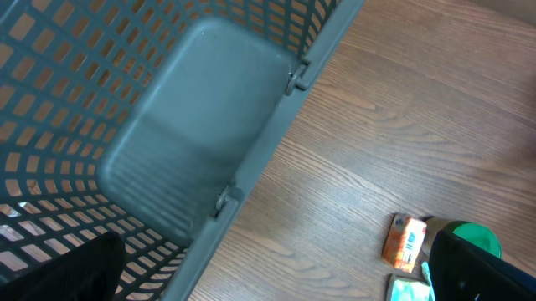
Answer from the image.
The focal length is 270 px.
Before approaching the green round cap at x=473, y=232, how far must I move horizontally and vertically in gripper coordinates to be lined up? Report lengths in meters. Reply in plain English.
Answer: To line the gripper up with the green round cap at x=473, y=232 in its own frame, it should move 0.265 meters right and 0.176 meters down.
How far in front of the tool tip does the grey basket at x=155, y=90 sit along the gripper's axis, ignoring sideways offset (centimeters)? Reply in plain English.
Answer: Depth-wise, along the approach, the grey basket at x=155, y=90 lies in front of the fingers by 39.2 centimeters.
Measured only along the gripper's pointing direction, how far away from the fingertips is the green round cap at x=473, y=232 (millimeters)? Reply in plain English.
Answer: Measured along the approach axis, the fingertips are short of the green round cap at x=473, y=232 by 197 millimeters.
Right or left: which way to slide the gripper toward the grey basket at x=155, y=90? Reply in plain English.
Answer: With respect to the fingers, the grey basket at x=155, y=90 is located on the left.
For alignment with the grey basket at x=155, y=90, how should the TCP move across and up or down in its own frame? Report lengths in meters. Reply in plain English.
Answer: The alignment correction needed for the grey basket at x=155, y=90 in the gripper's frame is 0.195 meters left and 0.039 meters down.
